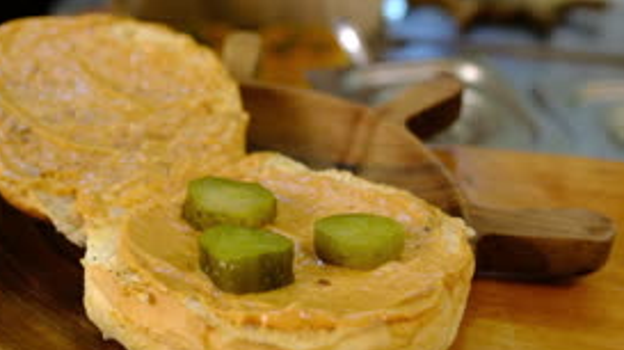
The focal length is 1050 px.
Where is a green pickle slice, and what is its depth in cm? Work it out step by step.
Location: (227, 204)
Edges: (186, 202), (275, 204)
Span in the image = sqrt((275 - 186)^2 + (204 - 202)^2) = 89 px
Physical span: about 2.5 cm
Depth = focal length * physical span / span in the image = 1050 * 2.5 / 89 = 29.5 cm
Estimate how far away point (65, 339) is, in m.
0.301
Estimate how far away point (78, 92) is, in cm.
38.0
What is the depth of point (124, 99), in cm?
37.7
